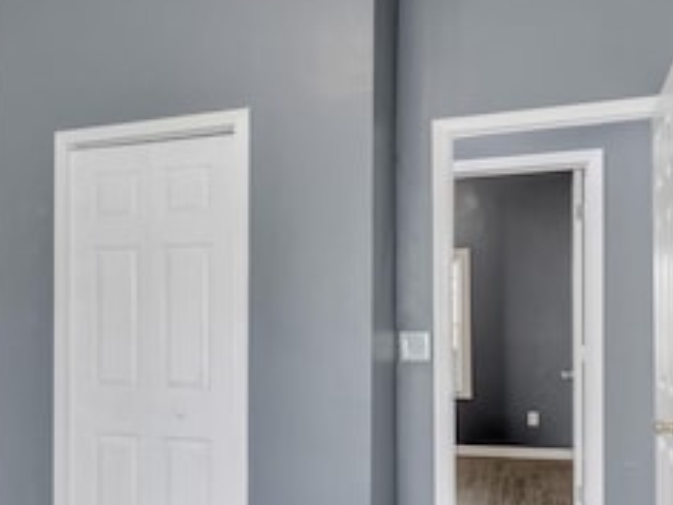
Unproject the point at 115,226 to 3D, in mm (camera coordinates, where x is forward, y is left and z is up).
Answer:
(3462, 955, 113)

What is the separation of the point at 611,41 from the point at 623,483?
2.32 metres

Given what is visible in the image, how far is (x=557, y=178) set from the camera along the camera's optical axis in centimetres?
867

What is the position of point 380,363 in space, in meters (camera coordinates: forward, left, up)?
(3.32, -0.15, -0.44)

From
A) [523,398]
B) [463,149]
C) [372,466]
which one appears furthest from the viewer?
[523,398]

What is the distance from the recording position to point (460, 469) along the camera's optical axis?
769 centimetres

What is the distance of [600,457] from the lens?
15.4 feet

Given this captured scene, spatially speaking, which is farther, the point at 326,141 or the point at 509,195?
the point at 509,195

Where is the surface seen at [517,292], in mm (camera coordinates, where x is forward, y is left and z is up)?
(8739, -1682, -433)

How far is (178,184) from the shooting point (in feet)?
11.2

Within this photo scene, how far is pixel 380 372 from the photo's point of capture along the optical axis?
3.31 m

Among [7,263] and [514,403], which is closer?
[7,263]

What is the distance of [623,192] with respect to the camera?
16.1 feet

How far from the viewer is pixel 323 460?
3.14m

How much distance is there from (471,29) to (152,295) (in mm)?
1742

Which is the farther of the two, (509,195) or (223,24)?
(509,195)

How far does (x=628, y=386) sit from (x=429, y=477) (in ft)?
5.26

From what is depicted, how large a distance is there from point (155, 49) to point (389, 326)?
59.1 inches

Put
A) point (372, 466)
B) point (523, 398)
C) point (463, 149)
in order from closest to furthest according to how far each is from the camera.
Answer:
1. point (372, 466)
2. point (463, 149)
3. point (523, 398)

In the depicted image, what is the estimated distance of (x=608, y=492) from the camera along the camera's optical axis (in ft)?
15.4

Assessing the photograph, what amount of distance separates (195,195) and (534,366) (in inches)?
237

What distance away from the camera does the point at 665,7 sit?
12.0ft

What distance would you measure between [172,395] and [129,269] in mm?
567
